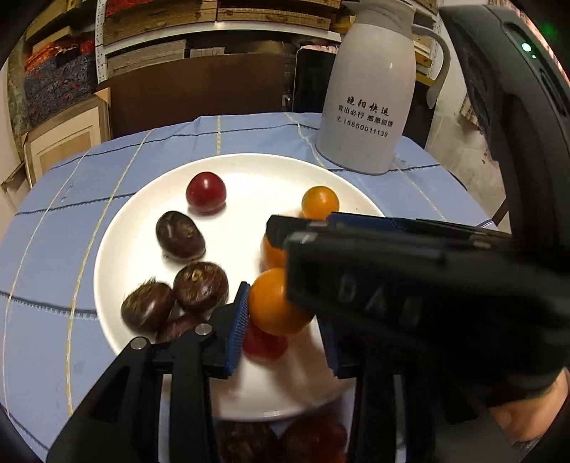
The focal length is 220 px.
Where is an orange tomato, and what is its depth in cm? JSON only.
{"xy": [274, 315], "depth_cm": 9.4}
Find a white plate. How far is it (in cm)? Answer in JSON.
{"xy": [264, 185], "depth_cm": 24.7}
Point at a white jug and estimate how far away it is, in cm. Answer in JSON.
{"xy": [373, 77], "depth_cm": 21.9}
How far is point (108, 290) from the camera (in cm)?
11.9
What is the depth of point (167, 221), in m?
0.153
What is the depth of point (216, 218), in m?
0.212
